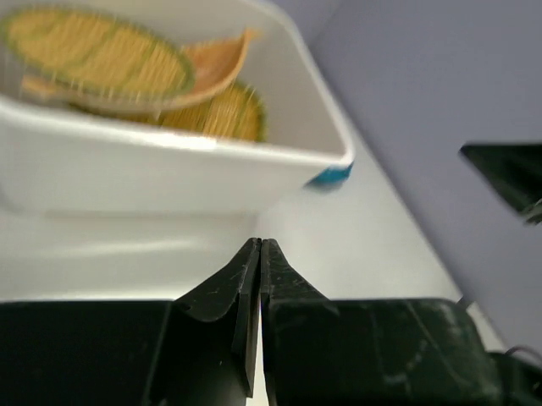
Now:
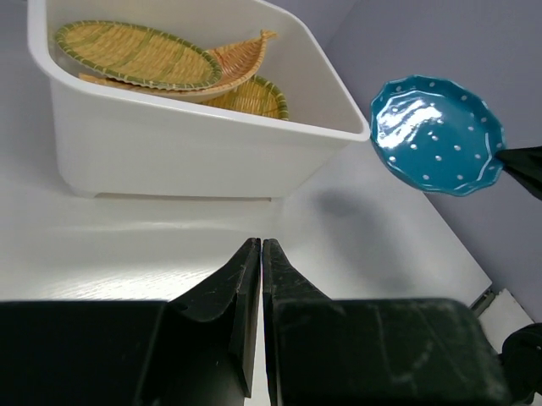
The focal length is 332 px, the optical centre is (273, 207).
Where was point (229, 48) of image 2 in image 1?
[207, 45]
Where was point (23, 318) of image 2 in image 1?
on the gripper
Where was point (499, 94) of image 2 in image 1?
[484, 110]
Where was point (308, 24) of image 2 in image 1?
[296, 17]
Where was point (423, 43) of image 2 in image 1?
[412, 49]
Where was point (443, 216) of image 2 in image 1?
[419, 228]
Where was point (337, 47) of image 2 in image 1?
[324, 44]
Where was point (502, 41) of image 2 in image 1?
[492, 57]
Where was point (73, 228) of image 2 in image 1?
[15, 253]
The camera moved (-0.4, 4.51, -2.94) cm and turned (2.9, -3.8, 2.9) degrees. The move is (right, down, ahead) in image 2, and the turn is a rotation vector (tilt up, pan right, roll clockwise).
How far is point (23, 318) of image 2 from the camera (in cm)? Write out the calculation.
Match in image 1: it moves with the camera, so can't triangulate
Depth ≈ 3.3 cm
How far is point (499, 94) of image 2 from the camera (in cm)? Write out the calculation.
Match in image 1: (484, 110)
Lens distortion: small
Without the rotation = (484, 110) rotated by (-2.9, 3.8, -2.9) degrees = (508, 113)
Shift in y = 113 - 94 = 19 px
Pixels from centre = 113 - 207 = -94 px
Depth = (focal length × move down - pixels from centre × move ahead) / shift = (332 × 4.51 - (-94) × (-2.94)) / 19 = (1497.32 - 276.36) / 19 = 1220.96 / 19 = 64.3 cm
